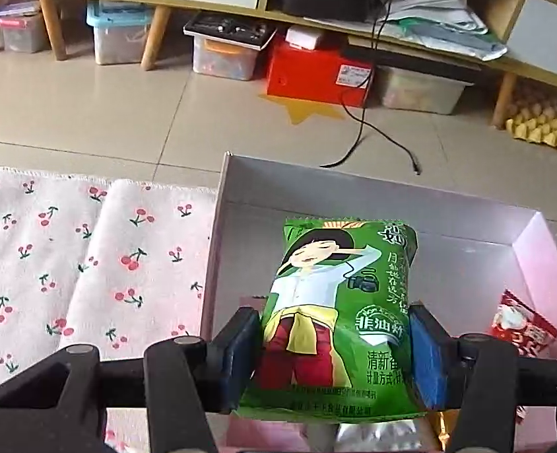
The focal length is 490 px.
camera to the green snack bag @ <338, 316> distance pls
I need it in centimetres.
About 12.8 cm.
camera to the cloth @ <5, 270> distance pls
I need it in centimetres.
About 27.6 cm.
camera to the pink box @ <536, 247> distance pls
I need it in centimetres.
About 34.2 cm.
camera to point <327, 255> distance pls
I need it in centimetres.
About 14.8 cm.
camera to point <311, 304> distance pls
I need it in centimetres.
About 13.2 cm.
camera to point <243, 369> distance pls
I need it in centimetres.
About 11.4 cm.
